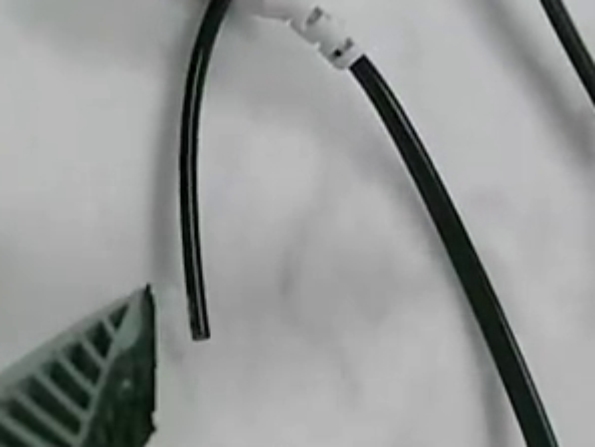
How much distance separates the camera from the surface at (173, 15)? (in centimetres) 18.1 centimetres
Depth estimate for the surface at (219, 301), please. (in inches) 6.8 inches
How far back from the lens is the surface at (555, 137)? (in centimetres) 18.4 centimetres
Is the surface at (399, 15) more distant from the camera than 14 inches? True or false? False
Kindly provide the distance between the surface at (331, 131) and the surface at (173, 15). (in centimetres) 4.0 centimetres
